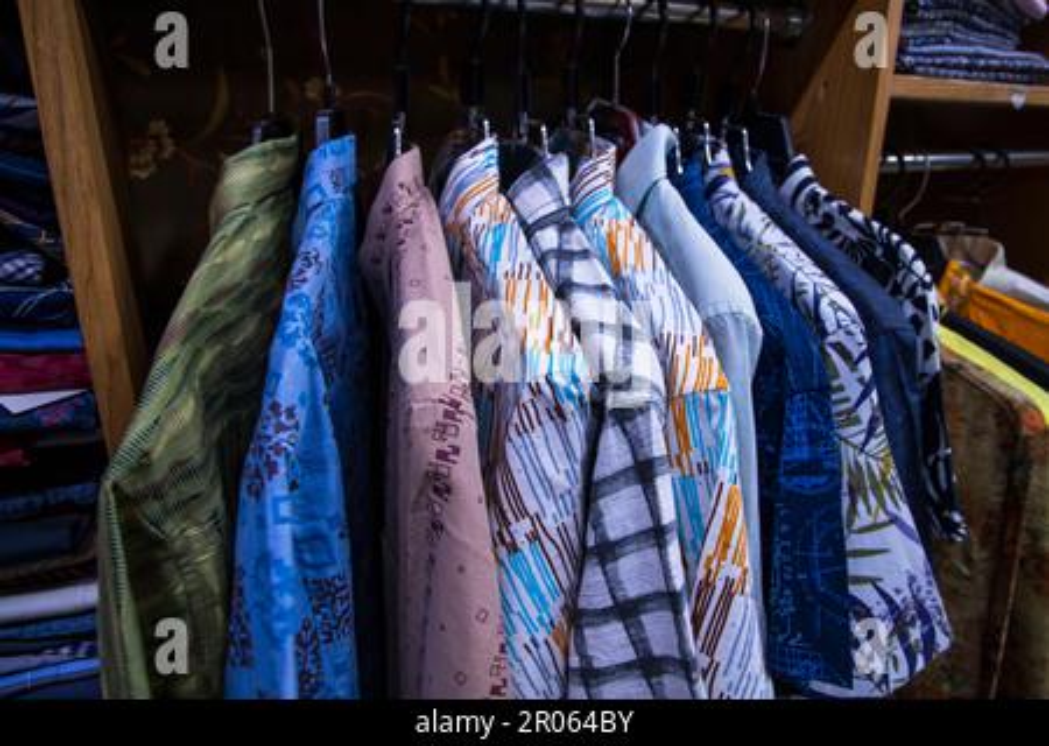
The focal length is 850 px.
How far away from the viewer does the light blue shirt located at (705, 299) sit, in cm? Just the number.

92.8

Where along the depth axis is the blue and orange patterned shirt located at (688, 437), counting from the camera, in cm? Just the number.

86.6

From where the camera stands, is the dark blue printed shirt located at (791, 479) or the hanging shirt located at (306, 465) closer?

hanging shirt

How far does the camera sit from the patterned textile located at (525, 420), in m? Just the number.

0.810

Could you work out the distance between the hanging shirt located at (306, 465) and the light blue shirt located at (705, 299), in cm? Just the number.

45.7

